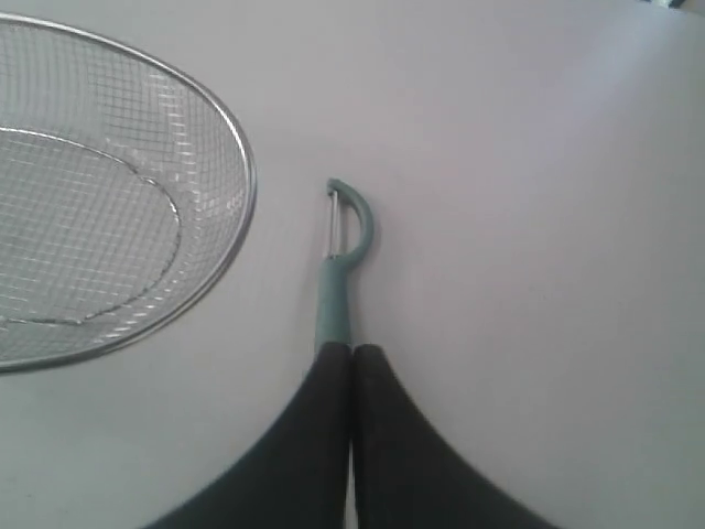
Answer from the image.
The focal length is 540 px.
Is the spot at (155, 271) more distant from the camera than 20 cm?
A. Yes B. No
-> A
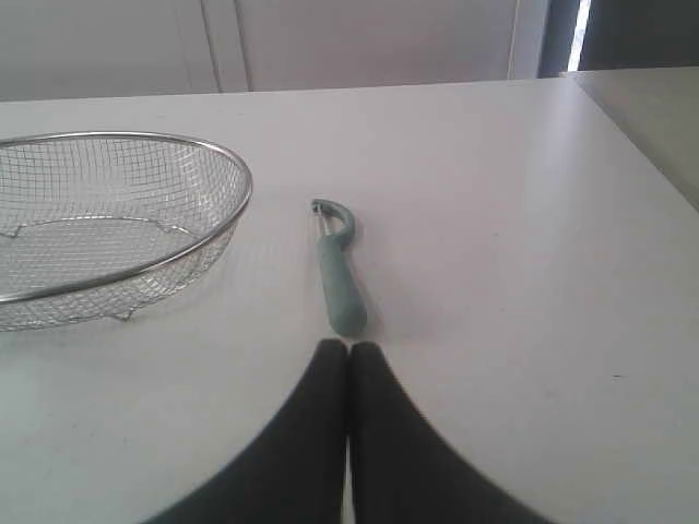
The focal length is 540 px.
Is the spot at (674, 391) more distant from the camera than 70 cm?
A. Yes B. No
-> B
